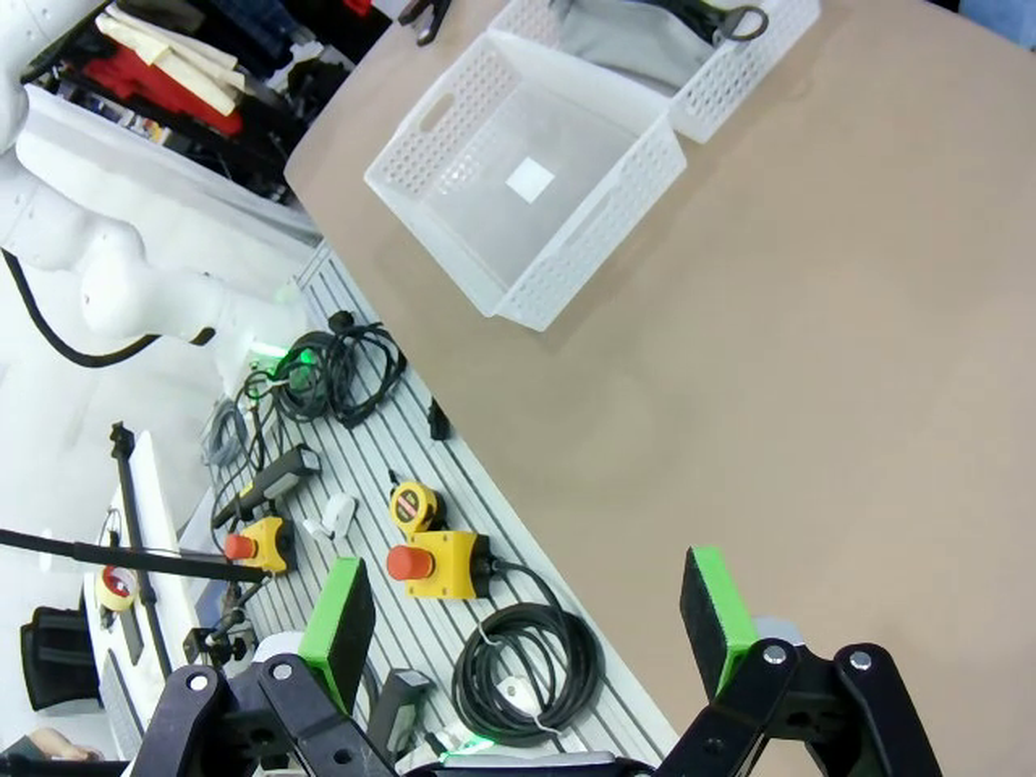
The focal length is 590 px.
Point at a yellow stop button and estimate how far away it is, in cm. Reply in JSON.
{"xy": [429, 559], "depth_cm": 60.5}
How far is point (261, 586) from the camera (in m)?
0.865
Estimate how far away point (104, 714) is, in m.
1.731
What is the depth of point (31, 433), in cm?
137.5
